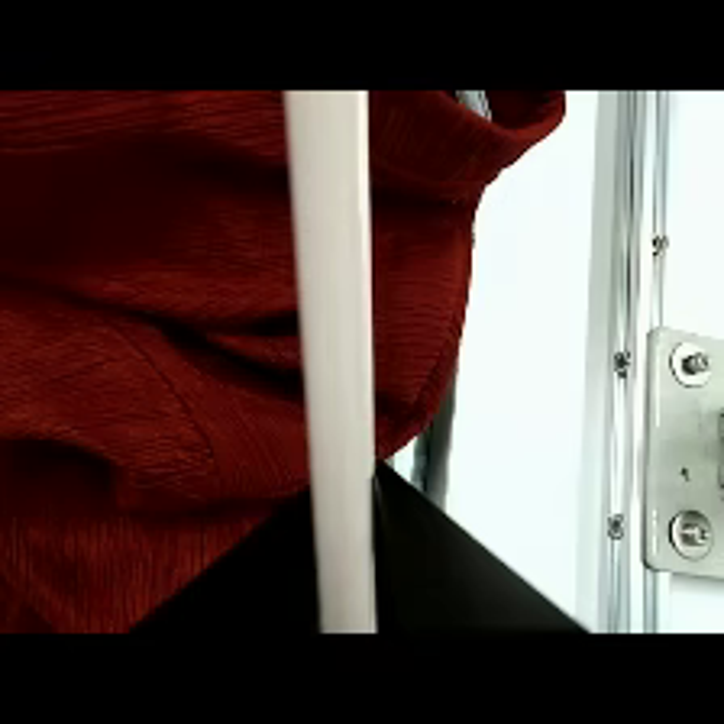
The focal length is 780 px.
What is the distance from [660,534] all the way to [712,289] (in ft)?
0.407

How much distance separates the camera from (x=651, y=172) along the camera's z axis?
0.363 m

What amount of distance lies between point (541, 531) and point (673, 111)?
8.57 inches

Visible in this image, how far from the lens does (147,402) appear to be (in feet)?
0.698

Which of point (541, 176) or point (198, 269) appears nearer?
point (198, 269)

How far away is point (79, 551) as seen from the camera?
0.705 ft

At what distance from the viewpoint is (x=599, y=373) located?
0.330 m

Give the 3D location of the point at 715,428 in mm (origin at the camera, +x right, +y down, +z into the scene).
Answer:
(156, 22, 319)

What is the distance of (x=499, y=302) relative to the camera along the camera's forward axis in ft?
1.056

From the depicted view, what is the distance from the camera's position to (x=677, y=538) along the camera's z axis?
11.98 inches

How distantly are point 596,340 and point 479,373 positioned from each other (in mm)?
60

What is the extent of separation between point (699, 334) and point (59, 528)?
0.279 m

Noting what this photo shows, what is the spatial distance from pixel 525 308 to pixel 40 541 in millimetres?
209

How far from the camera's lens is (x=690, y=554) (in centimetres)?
30.4

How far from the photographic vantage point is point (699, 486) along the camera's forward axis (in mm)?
311

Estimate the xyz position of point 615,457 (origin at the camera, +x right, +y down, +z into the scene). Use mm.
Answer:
(114, 34, 318)

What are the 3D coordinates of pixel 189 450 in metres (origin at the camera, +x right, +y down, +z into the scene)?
(-0.040, 0.021, 0.210)

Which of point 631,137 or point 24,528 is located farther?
point 631,137

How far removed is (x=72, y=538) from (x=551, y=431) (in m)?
0.191

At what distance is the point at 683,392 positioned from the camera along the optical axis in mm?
320
